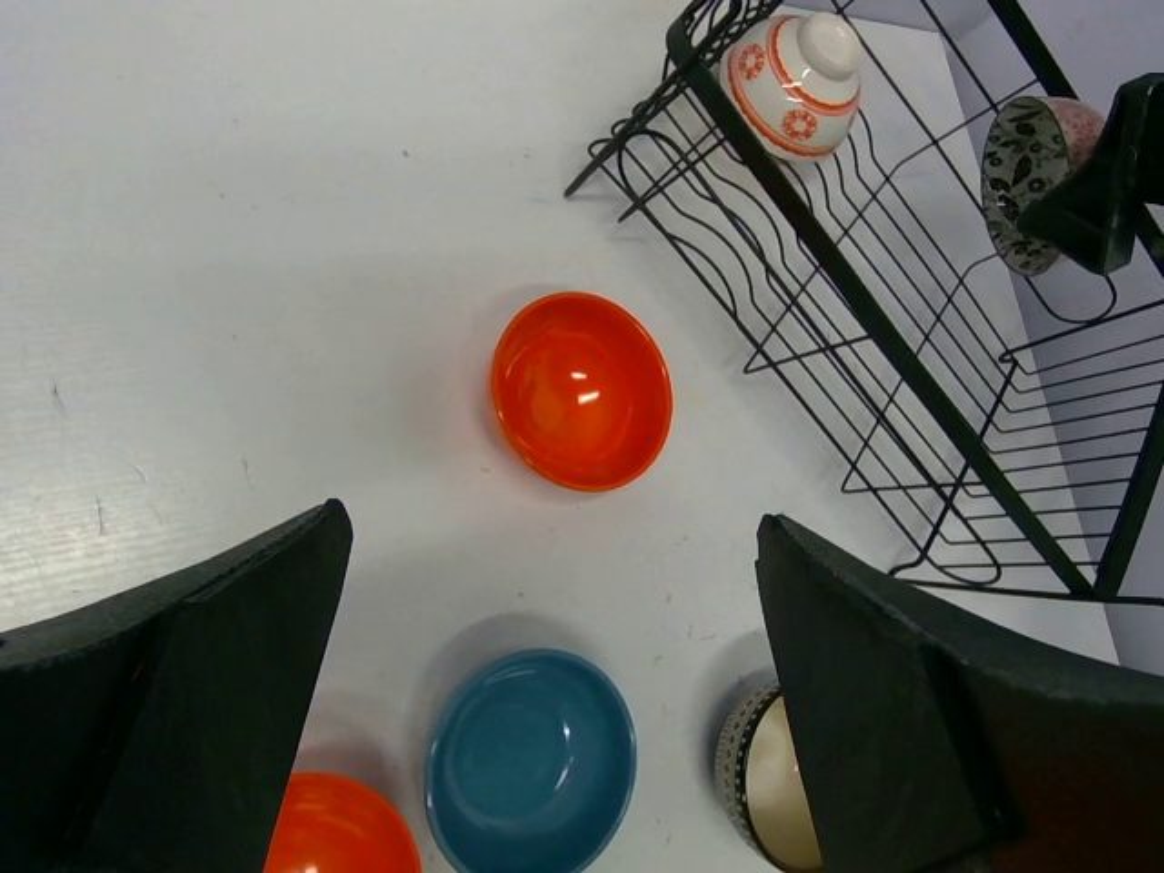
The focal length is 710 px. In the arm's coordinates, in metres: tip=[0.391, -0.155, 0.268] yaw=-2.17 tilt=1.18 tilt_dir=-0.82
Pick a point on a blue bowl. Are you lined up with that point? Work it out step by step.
Blue bowl: pixel (531, 753)
Going straight down, the gripper lands at: (332, 576)
Gap right in the picture ≈ 0.114 m
Gap up in the picture ≈ -0.091 m
Picture right, in the arm's axes = (cos(yaw), sin(yaw)) = (cos(-2.17), sin(-2.17)) = (-0.564, -0.826)
Picture up, in the arm's axes = (-sin(yaw), cos(yaw)) = (0.826, -0.564)
Move = gap right * picture right + gap up * picture up = 0.114 * (-0.564, -0.826) + (-0.091) * (0.826, -0.564) = (-0.139, -0.043) m
Goal = tip + move = (0.391, -0.155) + (-0.139, -0.043) = (0.252, -0.198) m
Length of the move = sqrt((-0.139)^2 + (-0.043)^2) = 0.145 m
Lined up (within 0.02 m)? 0.145 >= 0.02, so no
